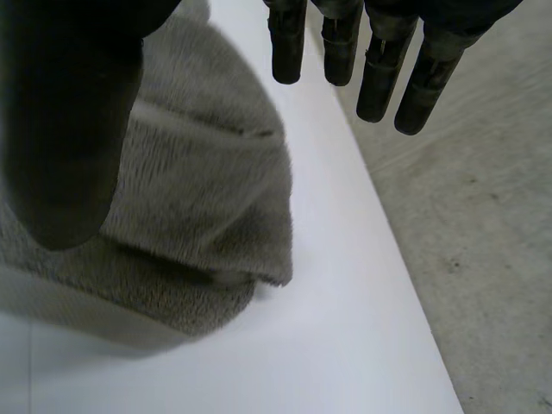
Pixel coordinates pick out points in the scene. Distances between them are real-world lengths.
Distance, pixel (x=344, y=185) to pixel (x=410, y=248)?
16.2 cm
Is distance camera to pixel (x=521, y=394) smaller than 90 cm?
yes
If you stretched a string from pixel (x=521, y=394) straight to pixel (x=409, y=308), how long would it be?
17.3 cm
From where this photo was taken, how far away is pixel (x=388, y=368)?
43.7 cm
If you stretched a string from pixel (x=536, y=246) straight to pixel (x=531, y=32), how long would it be?
31.5 cm
